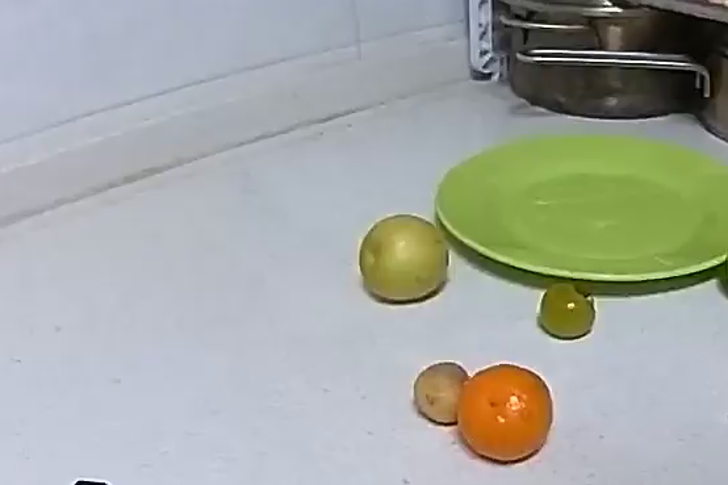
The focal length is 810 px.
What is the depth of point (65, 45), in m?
0.572
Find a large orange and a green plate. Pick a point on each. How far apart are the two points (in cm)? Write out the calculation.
Large orange: pixel (503, 413), depth ≈ 33.0 cm
Green plate: pixel (613, 212), depth ≈ 54.3 cm
Difference in the image plane ≈ 12.7 cm
Depth difference = 54.3 - 33.0 = 21.3 cm
Distance = √(difference in the image plane² + depth difference²) = √(12.7² + 21.3²) = 24.8 cm
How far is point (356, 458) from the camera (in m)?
0.348
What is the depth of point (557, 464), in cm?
34.1
